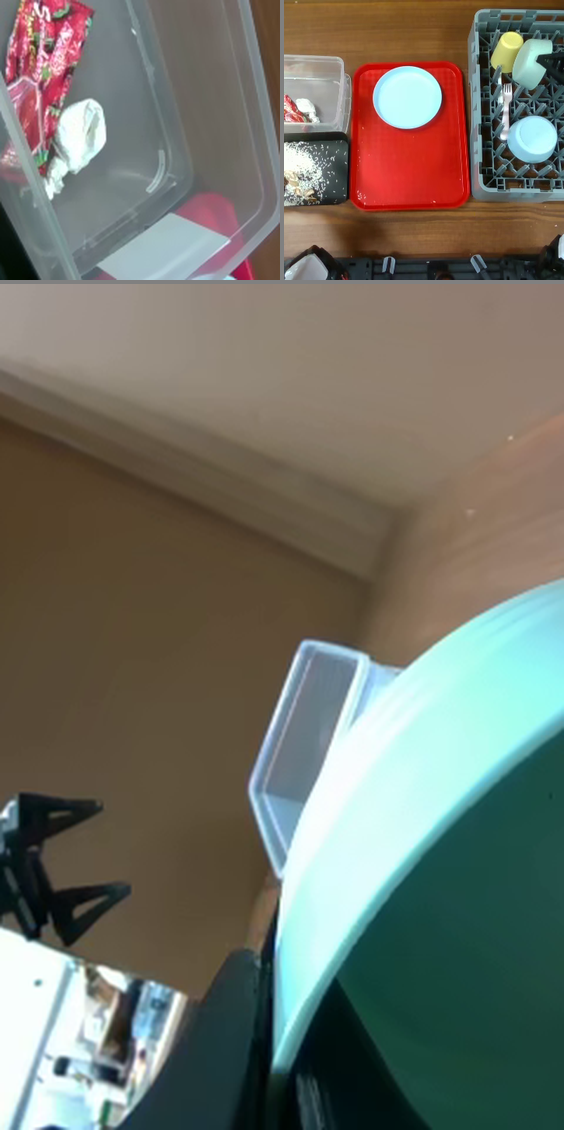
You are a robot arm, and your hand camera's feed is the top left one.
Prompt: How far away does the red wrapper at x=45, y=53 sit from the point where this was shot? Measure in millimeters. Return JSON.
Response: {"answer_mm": 323}

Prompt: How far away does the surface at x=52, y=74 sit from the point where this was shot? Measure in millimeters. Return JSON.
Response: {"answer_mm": 326}

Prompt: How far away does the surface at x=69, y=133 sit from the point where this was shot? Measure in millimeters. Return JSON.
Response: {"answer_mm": 329}

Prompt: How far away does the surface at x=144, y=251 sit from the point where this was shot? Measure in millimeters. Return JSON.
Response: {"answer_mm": 368}

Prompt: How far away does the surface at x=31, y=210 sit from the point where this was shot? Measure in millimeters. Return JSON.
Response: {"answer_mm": 252}

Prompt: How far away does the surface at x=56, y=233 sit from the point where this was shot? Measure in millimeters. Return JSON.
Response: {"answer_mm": 245}

